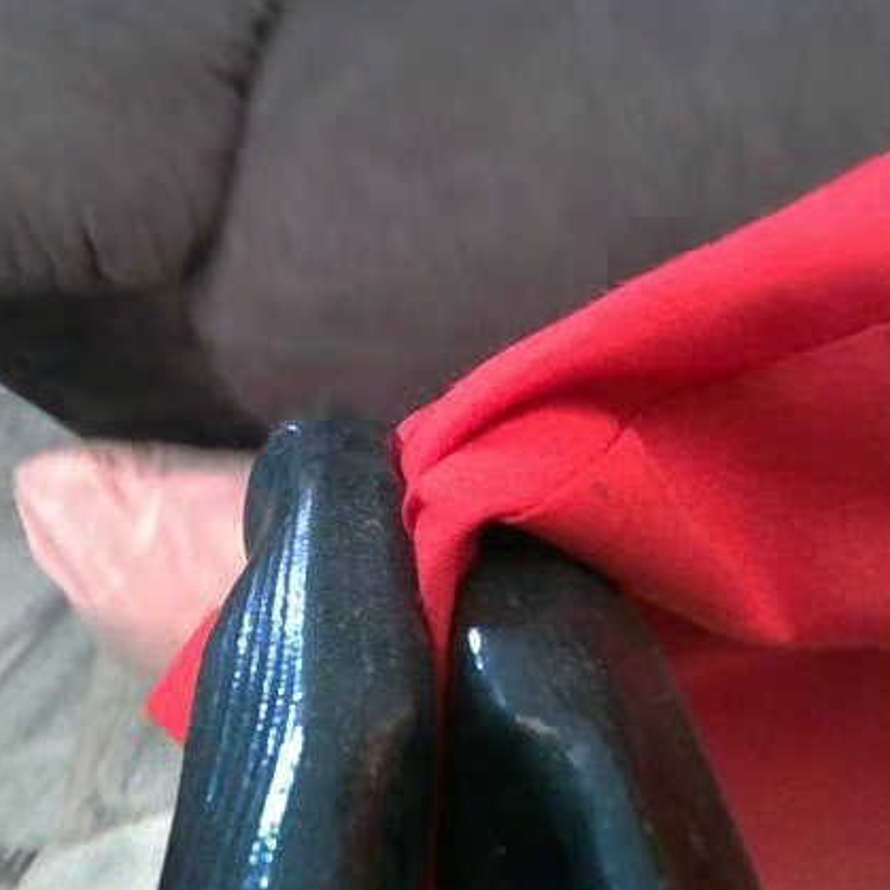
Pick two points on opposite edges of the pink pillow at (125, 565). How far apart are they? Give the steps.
Real size ≈ 14.7 cm
Edge pixels: (120, 653), (134, 445)
Size in the image = √((134 − 120)² + (653 − 445)²) = 208 px
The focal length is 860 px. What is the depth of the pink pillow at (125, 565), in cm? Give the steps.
Distance from the camera = focal length × real size ÷ size in the image = 860 × 14.7 ÷ 208 = 60.8 cm
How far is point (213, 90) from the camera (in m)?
0.502
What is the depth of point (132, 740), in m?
0.822
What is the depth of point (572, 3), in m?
0.448
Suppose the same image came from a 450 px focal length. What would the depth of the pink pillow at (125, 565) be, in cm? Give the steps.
Distance from the camera = focal length × real size ÷ size in the image = 450 × 14.7 ÷ 208 = 31.8 cm
